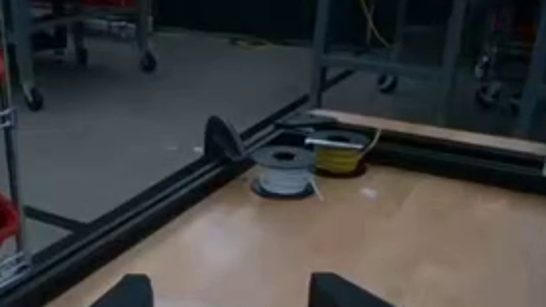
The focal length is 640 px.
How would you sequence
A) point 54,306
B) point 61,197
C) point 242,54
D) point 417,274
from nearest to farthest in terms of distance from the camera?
point 54,306 → point 417,274 → point 61,197 → point 242,54

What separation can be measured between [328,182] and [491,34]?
3032mm

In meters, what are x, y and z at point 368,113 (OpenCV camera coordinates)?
(0.469, -0.200, 3.364)

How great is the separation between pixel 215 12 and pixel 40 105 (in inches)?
77.84

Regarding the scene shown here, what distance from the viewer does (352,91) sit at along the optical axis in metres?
3.73

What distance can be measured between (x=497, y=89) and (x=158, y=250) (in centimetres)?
334.1

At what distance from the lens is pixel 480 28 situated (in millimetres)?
3501

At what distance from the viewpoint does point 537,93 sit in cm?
272.2

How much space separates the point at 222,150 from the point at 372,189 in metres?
0.16

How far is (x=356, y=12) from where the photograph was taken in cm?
389.8

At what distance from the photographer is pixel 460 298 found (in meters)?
0.48

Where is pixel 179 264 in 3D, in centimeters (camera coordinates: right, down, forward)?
(-7.5, 8.9, 50.0)

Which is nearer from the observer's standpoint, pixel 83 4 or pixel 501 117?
pixel 501 117

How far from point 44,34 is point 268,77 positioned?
1.52 metres

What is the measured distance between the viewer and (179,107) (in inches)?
132.17

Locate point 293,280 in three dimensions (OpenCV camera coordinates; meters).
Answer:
(0.014, 0.097, 0.490)

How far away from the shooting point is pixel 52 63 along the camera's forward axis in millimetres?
4200

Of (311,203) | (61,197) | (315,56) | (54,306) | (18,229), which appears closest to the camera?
(54,306)

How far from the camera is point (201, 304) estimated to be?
1.475 feet

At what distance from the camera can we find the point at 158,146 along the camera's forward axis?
2.80m

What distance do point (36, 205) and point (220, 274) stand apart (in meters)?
1.86

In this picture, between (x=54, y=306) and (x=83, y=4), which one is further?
(x=83, y=4)

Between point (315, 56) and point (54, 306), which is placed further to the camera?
point (315, 56)
